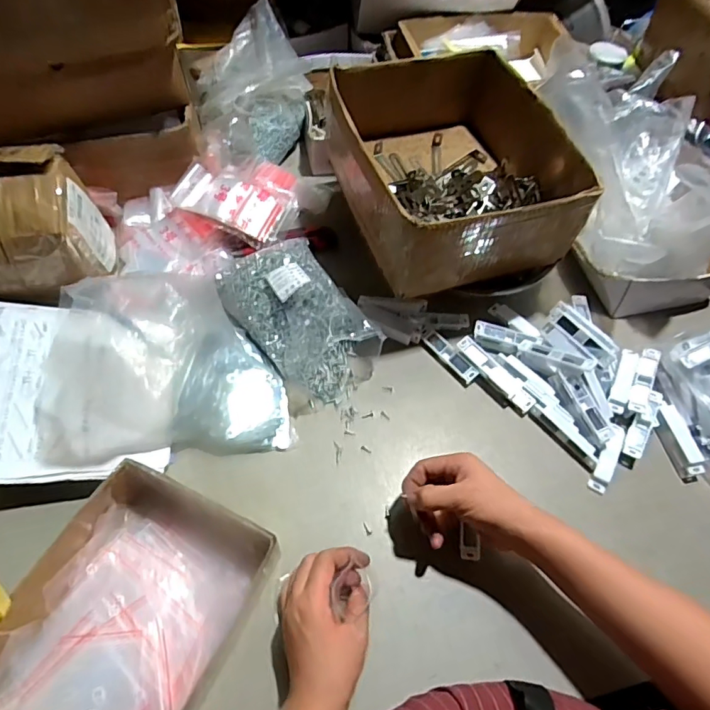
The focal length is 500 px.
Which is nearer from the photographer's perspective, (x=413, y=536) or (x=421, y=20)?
(x=413, y=536)

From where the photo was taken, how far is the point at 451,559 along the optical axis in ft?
1.708

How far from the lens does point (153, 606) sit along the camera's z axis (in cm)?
46.7

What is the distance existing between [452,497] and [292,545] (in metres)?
0.185

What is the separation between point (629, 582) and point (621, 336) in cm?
39.0

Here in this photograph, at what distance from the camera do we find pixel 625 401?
612 mm

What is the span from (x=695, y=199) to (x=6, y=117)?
2.875ft

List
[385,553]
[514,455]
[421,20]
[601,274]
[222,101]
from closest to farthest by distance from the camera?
[385,553]
[514,455]
[601,274]
[222,101]
[421,20]

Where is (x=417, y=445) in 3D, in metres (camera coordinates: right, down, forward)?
(0.074, 0.107, 0.594)

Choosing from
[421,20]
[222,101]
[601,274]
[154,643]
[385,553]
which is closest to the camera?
[154,643]

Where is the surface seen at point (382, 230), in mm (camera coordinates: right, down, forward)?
(33, -147, 592)

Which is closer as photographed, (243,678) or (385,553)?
(243,678)

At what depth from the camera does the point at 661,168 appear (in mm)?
685

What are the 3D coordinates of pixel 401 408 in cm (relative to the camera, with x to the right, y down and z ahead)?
(5.7, 6.6, 62.1)

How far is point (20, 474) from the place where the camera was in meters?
0.508

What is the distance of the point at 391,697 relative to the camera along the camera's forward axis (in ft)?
1.520

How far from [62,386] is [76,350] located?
4.7 centimetres

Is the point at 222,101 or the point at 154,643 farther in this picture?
the point at 222,101

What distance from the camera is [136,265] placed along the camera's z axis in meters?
0.689

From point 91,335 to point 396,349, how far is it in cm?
37.4

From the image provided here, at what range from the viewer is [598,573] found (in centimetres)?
42.0

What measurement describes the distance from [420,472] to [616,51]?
31.80 inches

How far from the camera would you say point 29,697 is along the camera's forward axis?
0.428 meters
